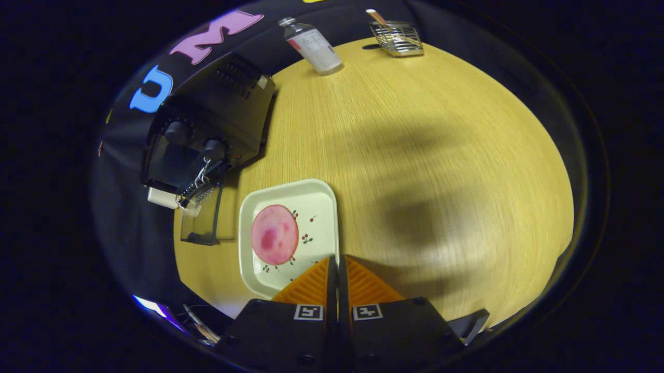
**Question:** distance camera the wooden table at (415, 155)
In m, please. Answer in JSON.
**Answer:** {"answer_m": 0.149}

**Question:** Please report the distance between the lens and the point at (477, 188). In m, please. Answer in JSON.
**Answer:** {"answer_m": 0.113}

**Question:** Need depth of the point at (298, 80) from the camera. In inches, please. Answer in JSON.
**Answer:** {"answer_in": 12.1}

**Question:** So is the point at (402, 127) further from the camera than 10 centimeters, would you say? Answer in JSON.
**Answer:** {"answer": true}

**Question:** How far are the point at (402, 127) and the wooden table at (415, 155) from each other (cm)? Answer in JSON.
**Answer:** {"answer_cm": 4.3}

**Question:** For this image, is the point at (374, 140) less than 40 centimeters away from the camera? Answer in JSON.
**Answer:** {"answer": true}

